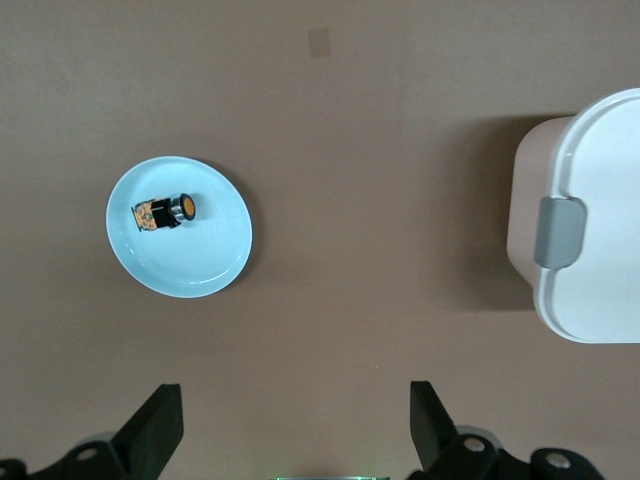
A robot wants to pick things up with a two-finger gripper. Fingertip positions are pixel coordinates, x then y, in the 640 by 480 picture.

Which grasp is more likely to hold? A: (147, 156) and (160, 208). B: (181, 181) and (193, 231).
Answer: B

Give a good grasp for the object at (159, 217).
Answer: [[161, 189], [175, 232]]

